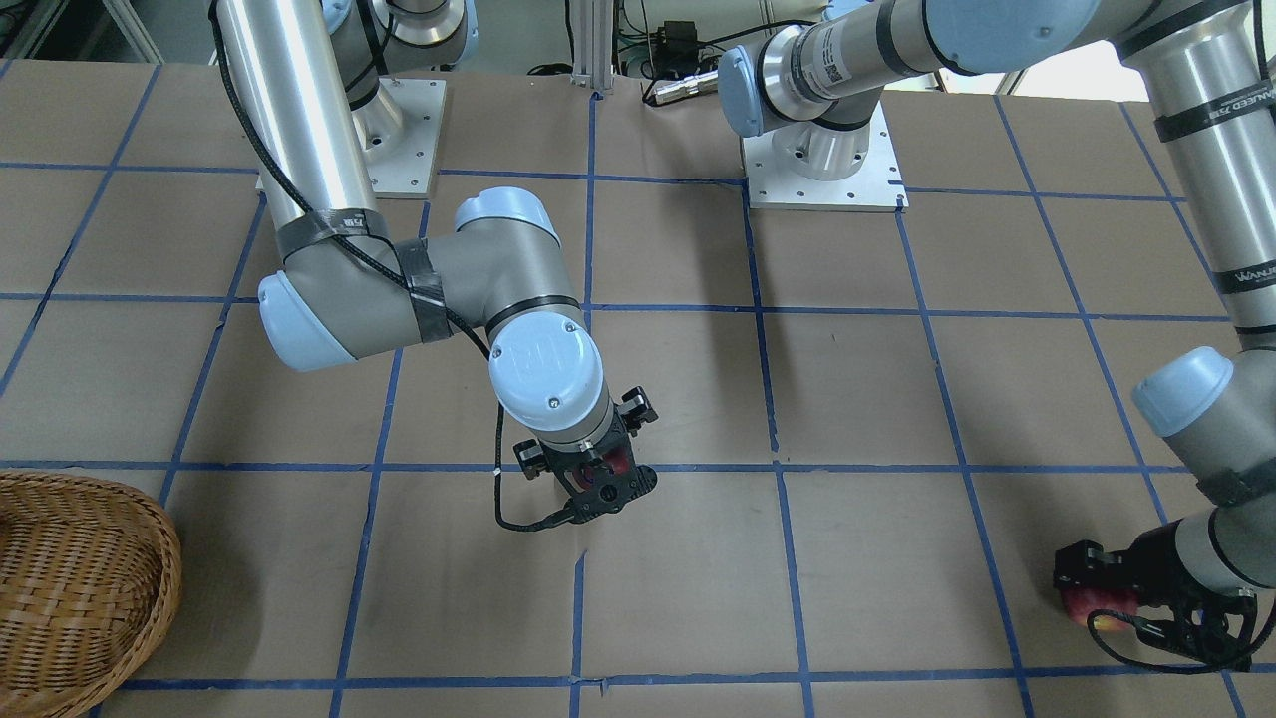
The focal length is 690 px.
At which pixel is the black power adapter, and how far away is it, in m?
(676, 47), 2.234 m
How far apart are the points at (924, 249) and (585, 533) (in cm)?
65.7
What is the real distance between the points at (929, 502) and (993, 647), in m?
0.171
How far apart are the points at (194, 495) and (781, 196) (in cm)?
89.0
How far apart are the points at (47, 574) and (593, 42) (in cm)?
100.1
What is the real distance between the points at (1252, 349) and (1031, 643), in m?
0.382
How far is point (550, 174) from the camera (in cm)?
109.0
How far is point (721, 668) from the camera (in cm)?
74.6
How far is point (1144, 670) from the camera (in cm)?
76.6
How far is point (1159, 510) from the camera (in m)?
0.862
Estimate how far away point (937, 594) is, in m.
0.797
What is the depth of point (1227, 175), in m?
0.586
